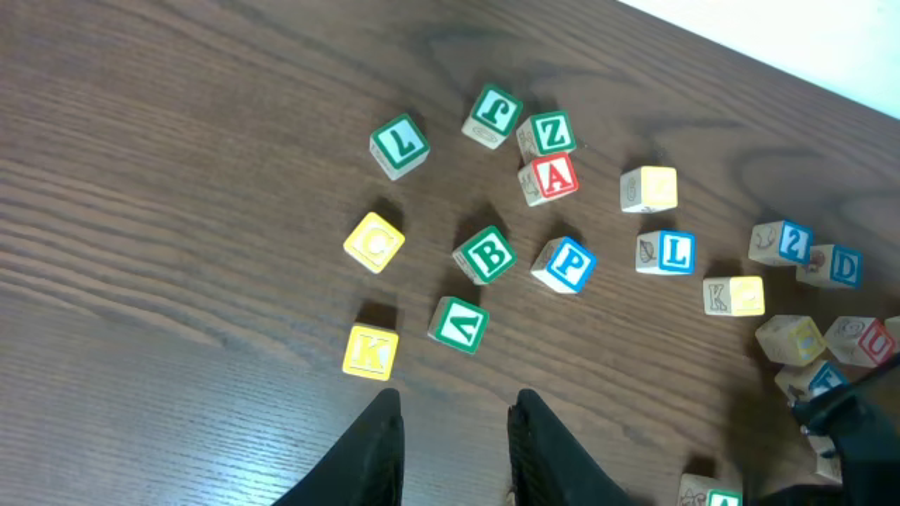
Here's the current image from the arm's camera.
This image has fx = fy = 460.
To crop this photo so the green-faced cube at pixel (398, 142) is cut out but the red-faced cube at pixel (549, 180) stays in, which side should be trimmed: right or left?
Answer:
left
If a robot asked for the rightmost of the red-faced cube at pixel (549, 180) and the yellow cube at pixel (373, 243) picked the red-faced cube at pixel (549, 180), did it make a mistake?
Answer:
no
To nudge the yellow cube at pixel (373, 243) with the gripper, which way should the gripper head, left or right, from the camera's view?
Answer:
left
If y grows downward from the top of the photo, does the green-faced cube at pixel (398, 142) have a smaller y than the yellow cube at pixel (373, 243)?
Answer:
yes
